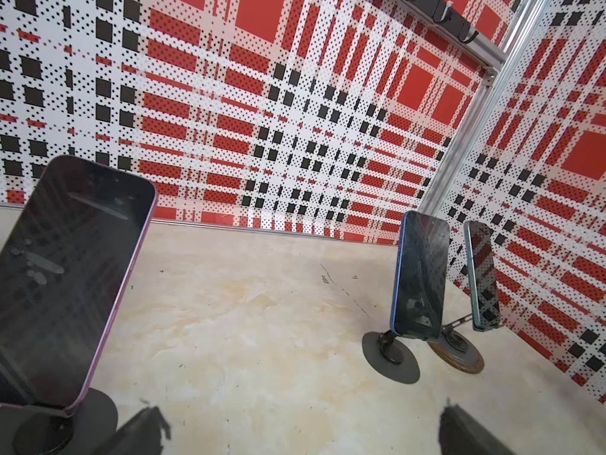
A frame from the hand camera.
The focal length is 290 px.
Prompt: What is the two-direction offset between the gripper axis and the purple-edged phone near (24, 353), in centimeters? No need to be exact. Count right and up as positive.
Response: (-16, -3)

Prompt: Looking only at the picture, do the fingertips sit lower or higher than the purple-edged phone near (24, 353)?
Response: lower

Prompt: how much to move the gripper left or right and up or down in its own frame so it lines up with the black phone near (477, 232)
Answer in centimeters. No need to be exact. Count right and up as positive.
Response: (27, -8)

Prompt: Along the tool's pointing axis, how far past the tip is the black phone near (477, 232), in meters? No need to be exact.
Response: 0.34

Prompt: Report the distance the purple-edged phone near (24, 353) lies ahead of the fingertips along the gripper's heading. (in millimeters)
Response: 68

